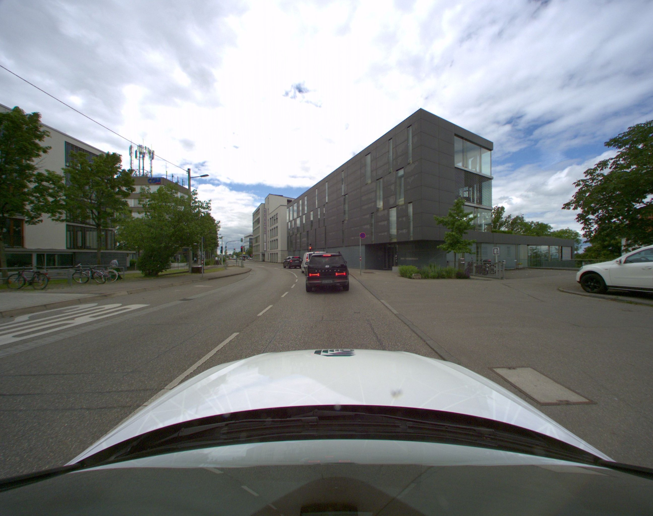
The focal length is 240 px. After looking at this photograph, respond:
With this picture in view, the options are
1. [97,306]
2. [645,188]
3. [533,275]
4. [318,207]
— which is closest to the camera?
[97,306]

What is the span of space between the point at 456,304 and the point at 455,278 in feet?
31.4

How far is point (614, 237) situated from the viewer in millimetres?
11281

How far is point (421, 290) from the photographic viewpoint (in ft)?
33.3

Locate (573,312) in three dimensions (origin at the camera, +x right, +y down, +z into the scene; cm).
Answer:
(603, 137, 607)

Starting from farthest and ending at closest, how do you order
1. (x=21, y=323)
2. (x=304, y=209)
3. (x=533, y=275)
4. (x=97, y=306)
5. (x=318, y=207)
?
1. (x=304, y=209)
2. (x=318, y=207)
3. (x=533, y=275)
4. (x=97, y=306)
5. (x=21, y=323)

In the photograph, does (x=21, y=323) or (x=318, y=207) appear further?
(x=318, y=207)

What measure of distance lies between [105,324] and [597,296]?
14.9 metres

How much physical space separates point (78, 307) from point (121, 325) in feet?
12.3

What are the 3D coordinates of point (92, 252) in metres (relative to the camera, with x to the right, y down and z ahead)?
(-24.62, -0.43, 25.20)

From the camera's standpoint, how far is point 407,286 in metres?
11.3

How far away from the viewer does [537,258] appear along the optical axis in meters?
27.5

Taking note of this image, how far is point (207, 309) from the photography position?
7646 mm

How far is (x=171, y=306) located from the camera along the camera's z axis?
833cm

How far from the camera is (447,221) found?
16946 mm

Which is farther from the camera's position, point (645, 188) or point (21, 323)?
point (645, 188)

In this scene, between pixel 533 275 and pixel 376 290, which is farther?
pixel 533 275

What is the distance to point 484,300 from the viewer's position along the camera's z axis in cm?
793

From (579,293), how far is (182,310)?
13799 millimetres

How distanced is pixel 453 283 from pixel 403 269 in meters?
4.42

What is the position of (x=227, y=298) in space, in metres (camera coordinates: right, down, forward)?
(-4.02, 1.63, 9.51)

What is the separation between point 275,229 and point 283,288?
5619 centimetres

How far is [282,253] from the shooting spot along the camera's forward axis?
61.8m
